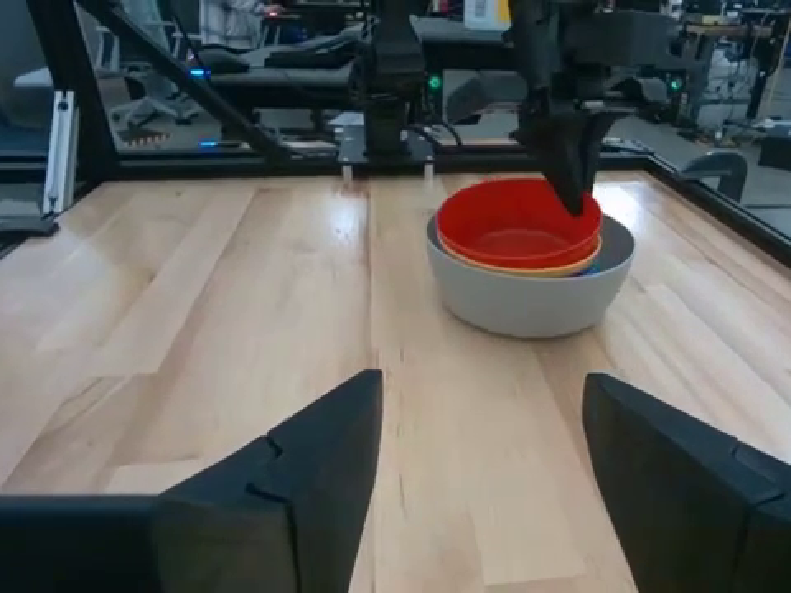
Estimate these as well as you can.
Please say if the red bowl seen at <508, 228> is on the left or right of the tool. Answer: right
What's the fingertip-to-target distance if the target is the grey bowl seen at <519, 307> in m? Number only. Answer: 0.264
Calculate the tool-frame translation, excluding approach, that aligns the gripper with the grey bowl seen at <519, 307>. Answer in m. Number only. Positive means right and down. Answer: [0.041, 0.080]
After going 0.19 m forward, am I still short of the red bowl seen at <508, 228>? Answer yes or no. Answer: Yes.
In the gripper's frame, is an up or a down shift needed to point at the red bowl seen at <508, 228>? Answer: down
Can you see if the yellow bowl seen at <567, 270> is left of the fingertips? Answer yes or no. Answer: No.
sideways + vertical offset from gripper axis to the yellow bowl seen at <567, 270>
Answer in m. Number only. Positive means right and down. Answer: [0.074, 0.056]
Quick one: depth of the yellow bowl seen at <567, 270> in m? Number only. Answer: 0.368
